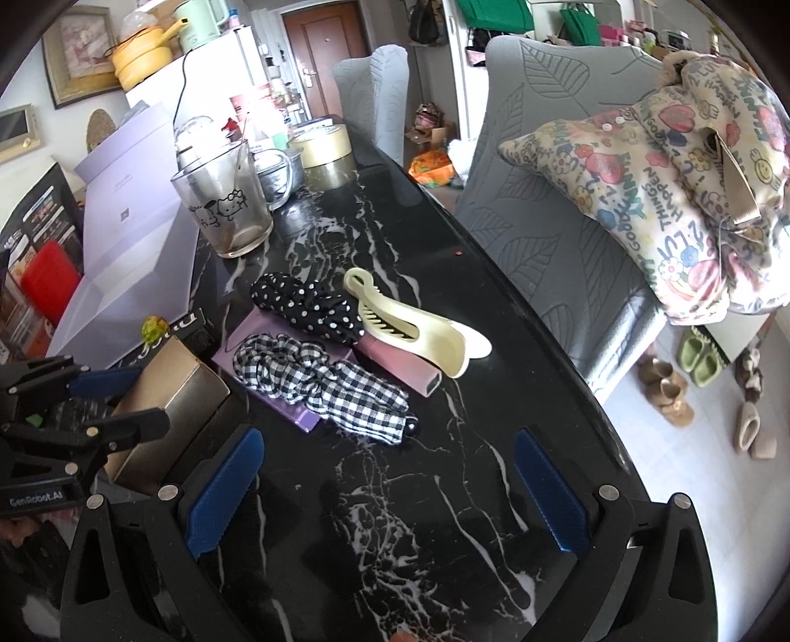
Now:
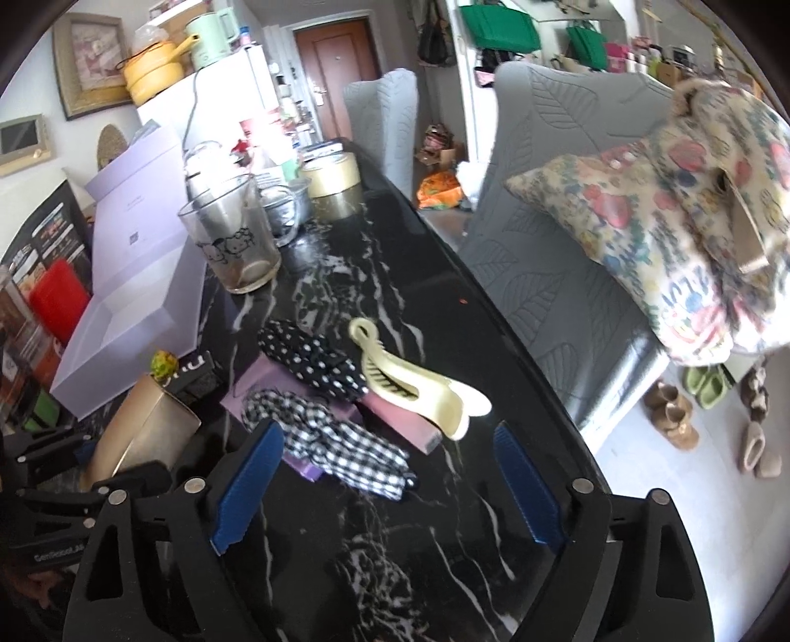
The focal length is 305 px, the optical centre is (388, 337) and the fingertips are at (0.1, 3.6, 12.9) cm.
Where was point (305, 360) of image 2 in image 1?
[299, 305]
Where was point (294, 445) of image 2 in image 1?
[288, 386]
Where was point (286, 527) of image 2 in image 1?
[280, 484]
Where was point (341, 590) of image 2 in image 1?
[341, 550]
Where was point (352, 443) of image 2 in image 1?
[350, 382]
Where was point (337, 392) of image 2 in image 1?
[332, 334]
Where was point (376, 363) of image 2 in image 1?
[373, 307]
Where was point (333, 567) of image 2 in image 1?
[331, 525]
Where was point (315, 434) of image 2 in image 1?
[309, 374]
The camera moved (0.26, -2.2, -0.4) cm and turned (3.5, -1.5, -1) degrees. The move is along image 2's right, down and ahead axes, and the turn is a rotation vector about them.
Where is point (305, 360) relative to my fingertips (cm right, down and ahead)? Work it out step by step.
In image 1: (299, 305)
Lens distortion: small
With the camera's turn undone = (299, 305) rotated by (-3.5, 1.5, 1) degrees = (308, 322)
Shift in y = 322 - 360 = -38 px
Pixels from centre = 322 - 337 = -15 px
Depth = (focal length · move down - pixels from centre · move ahead) / shift = (305 · (-2.2) - (-15) · (-0.4)) / (-38) = (-671 - 6) / (-38) = -677 / (-38) = 17.8 cm
Right of the camera ≈ -5.0 cm
Down from the camera ≈ 1.4 cm
Offset = (right, down, depth) - fingertips = (-5.0, 1.4, 17.8) - (0.1, 3.6, 12.9) = (-5.1, -2.2, 4.9) cm
If I closed now, would that point be between the fingertips? no
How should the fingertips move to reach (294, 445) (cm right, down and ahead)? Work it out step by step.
In image 1: (288, 386)
Lens distortion: too large to triangulate
Depth by eye ≈ 13.4 cm
Right of the camera ≈ -4.5 cm
Down from the camera ≈ 5.1 cm
Offset = (right, down, depth) - fingertips = (-4.5, 5.1, 13.4) - (0.1, 3.6, 12.9) = (-4.6, 1.5, 0.5) cm
If I closed now, would that point be between the fingertips? maybe
